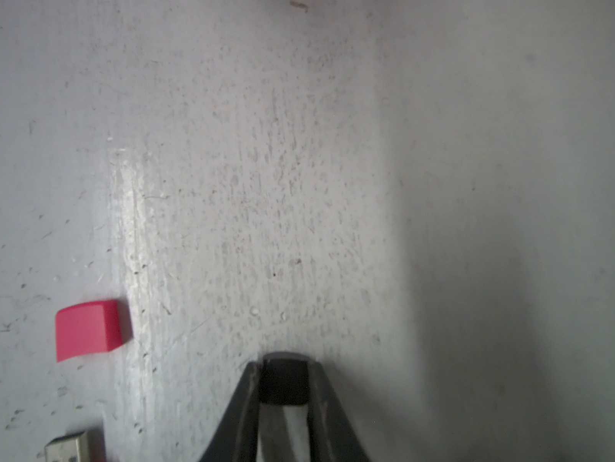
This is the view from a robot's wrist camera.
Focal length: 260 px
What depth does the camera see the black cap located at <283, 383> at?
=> roughly 9.3cm
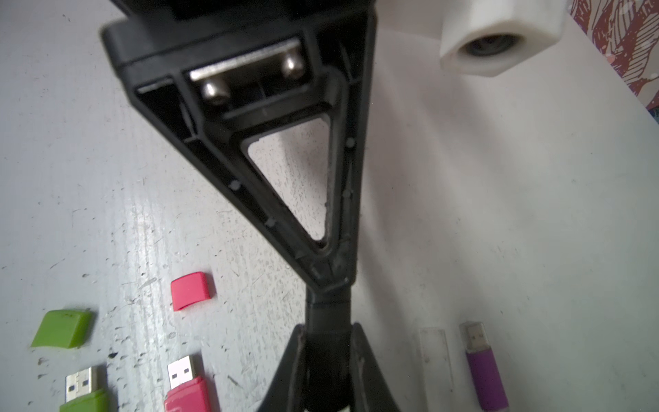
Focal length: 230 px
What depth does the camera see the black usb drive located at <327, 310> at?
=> roughly 8.5cm
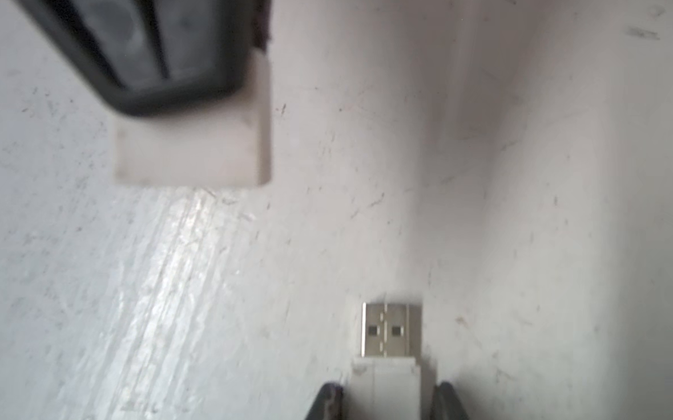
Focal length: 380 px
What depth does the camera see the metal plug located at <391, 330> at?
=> roughly 10.1cm
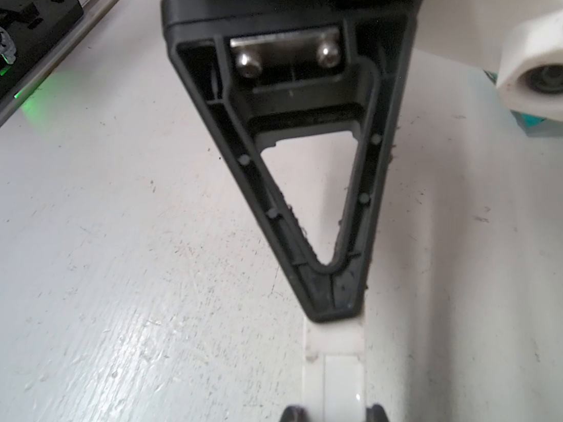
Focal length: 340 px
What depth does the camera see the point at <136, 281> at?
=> roughly 20.9cm
